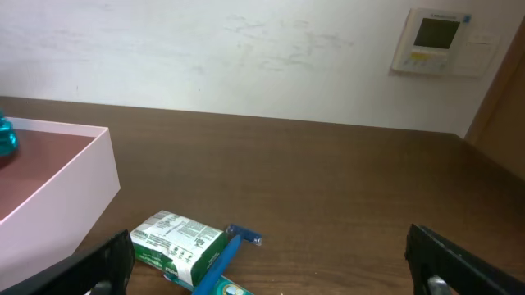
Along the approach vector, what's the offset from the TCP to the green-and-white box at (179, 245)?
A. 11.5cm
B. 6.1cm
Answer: A
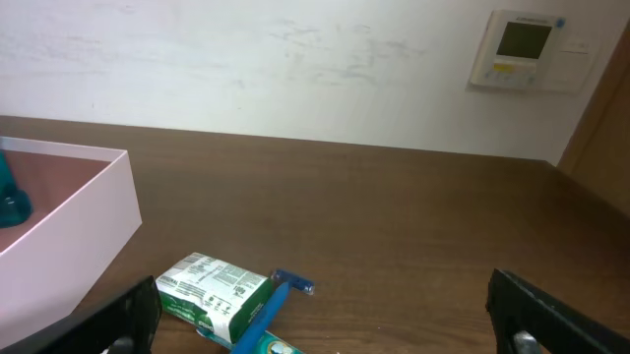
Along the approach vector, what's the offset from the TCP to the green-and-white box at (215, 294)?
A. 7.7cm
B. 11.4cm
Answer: B
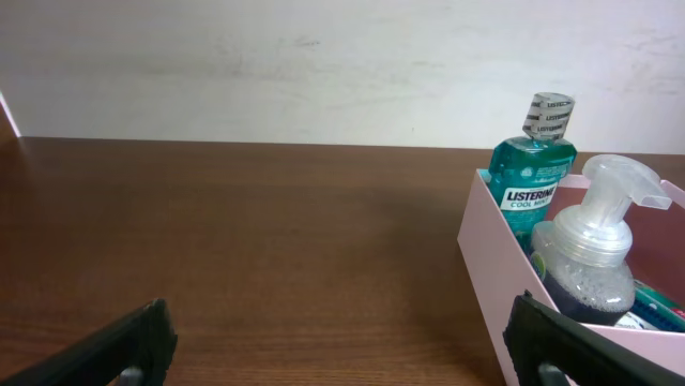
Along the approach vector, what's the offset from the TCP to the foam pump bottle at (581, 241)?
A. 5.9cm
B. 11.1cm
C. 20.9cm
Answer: B
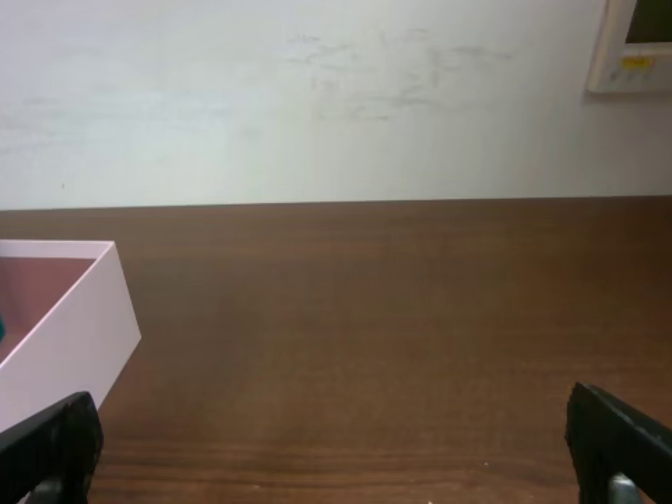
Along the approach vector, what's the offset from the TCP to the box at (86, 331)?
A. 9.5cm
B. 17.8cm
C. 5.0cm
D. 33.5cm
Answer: B
